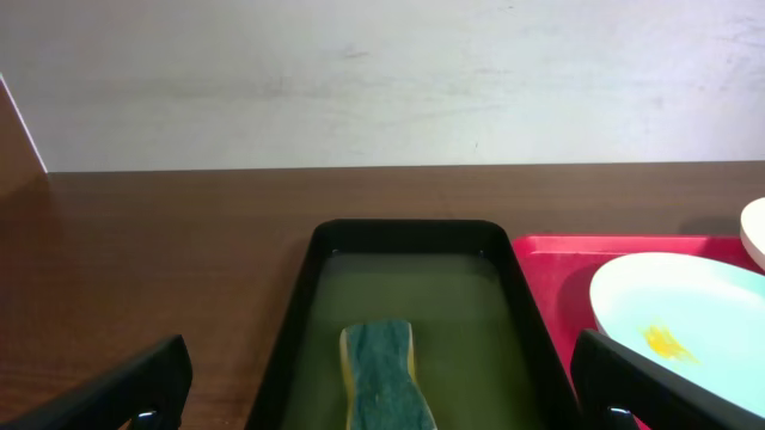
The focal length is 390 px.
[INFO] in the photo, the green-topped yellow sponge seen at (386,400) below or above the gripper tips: Below.
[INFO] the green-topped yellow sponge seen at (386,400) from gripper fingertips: 16.1 centimeters.
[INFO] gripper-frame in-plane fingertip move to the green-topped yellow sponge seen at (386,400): 0.2 centimeters right, 13.3 centimeters down.
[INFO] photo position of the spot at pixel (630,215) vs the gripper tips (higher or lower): Higher.
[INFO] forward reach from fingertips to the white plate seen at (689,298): 20.6 centimeters.
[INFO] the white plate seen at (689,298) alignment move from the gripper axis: 27.3 centimeters right, 14.5 centimeters down.
